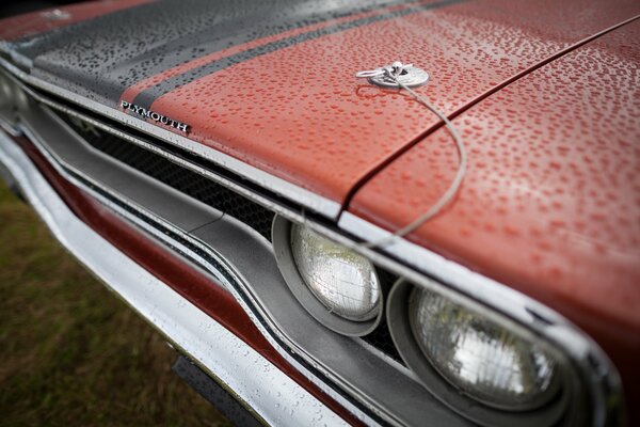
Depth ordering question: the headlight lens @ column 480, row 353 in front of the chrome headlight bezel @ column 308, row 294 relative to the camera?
yes
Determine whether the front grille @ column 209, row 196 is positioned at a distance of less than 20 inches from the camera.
no
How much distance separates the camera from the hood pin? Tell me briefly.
It's about 26.8 inches away.
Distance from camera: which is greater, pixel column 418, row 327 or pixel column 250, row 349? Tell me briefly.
pixel column 250, row 349
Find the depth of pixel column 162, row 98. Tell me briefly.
I'd say 27.9 inches.
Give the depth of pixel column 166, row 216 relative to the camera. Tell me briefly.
Approximately 31.5 inches.
